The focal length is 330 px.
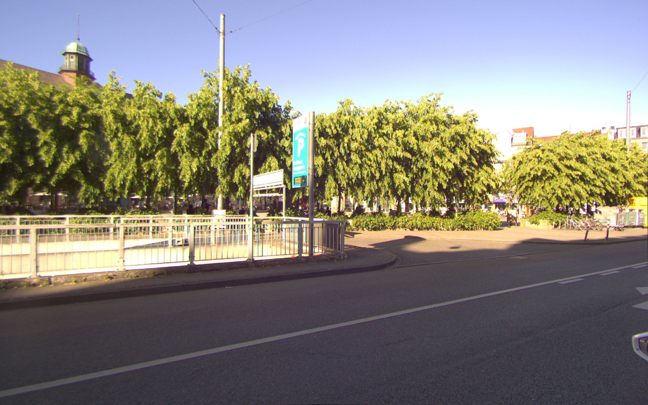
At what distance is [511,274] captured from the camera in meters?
7.63

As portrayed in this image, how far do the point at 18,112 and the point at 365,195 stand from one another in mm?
18392

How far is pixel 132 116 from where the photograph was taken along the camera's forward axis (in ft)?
54.7

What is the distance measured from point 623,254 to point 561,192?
1399 cm

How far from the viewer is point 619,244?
46.6 ft

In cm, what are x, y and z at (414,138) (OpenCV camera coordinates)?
(510, -371, 1930)

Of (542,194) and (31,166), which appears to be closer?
(31,166)

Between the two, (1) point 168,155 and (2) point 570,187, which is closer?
(1) point 168,155

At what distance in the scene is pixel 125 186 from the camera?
51.6 feet

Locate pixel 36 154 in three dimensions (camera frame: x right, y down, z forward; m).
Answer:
(-12.97, -2.18, 14.86)

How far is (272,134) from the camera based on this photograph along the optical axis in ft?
58.7

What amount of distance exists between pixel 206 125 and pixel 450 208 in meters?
15.9

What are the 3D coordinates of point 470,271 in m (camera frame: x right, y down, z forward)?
(3.49, 1.55, 8.06)

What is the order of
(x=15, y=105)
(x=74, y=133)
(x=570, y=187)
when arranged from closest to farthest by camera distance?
(x=15, y=105), (x=74, y=133), (x=570, y=187)

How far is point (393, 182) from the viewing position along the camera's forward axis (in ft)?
67.8

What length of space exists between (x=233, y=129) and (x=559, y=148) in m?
21.6

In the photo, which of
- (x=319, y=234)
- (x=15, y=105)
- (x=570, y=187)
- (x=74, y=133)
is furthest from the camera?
(x=570, y=187)

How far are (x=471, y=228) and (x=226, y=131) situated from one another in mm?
15396

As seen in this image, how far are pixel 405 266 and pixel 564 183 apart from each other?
20.8 meters

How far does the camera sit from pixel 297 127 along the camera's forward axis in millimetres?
9832

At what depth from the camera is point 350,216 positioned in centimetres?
1960

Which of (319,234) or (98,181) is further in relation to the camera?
(98,181)

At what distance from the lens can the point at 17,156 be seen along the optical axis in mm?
14371
